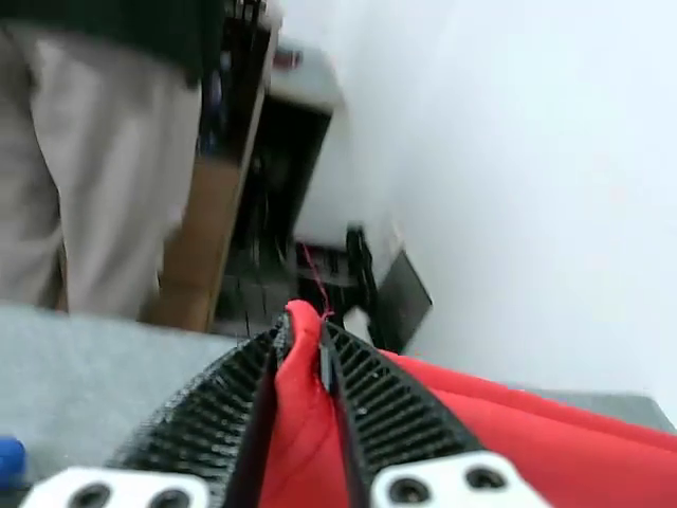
Input: Next, the distance between the spot at <579, 19> and the spot at <287, 290>. In centimeters, please. Answer in a sentence.
Output: The distance from the spot at <579, 19> to the spot at <287, 290> is 106.1 centimetres.
Input: Tell me whether the spot at <579, 19> is closer to the camera than the spot at <486, 321>. (Y/N)
Output: Y.
Input: Tell me: the spot at <500, 141> or the spot at <287, 290>, which is nearer the camera? Answer in a sentence.
Output: Comparing the spot at <500, 141> and the spot at <287, 290>, the smaller distance from the camera belongs to the spot at <500, 141>.
Input: Please tell me the depth of the spot at <344, 303> as seen from the camera. In centimeters, please. Answer in a sentence.
Output: The distance from the camera to the spot at <344, 303> is 156.8 centimetres.
Input: Looking at this photo, what's the depth of the spot at <603, 97>? In centimeters, please. Answer in a sentence.
Output: The spot at <603, 97> has a depth from the camera of 79.0 centimetres.
Input: what depth is the spot at <501, 74> at
In centimeters, please. Use a full sentence.
Output: The distance between the camera and the spot at <501, 74> comes out to 100.5 centimetres.
